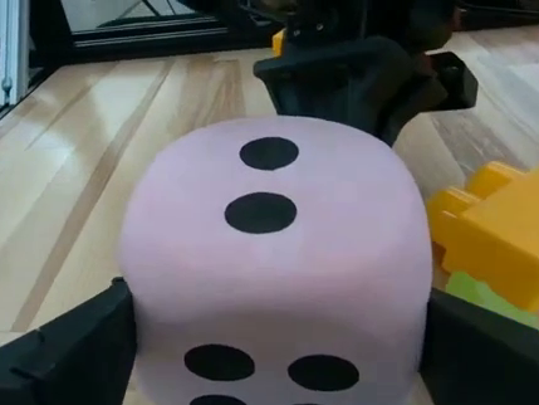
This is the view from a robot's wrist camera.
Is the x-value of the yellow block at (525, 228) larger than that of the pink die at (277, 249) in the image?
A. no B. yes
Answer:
B
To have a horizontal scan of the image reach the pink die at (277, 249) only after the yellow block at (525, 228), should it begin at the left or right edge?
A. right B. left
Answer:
A
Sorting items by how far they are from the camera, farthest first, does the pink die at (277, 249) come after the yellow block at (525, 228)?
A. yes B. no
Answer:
A
